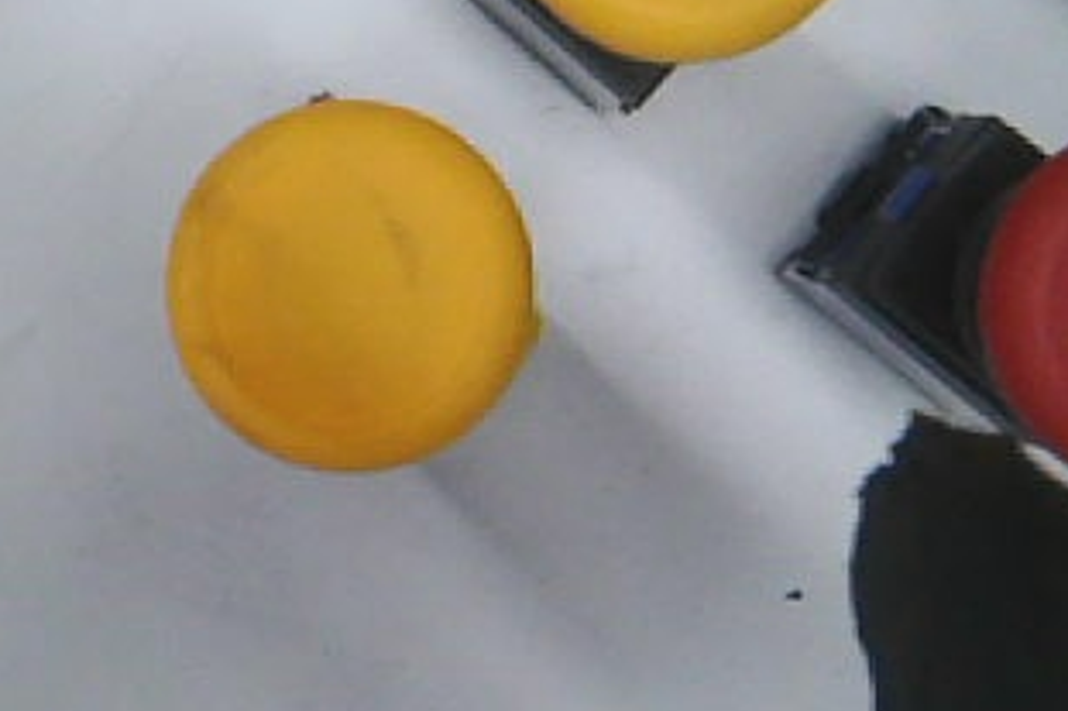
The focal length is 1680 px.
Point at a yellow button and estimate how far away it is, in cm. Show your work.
Position in the image: (355, 314)
Edges: (220, 157), (480, 417)
Apparent span = sqrt((480 - 220)^2 + (417 - 157)^2) = 368 px
True span ≈ 3.8 cm
Distance from the camera = focal length * true span / apparent span = 1680 * 3.8 / 368 = 17.3 cm
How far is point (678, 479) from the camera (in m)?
0.244
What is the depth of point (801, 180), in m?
0.245
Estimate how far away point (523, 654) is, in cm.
24.4
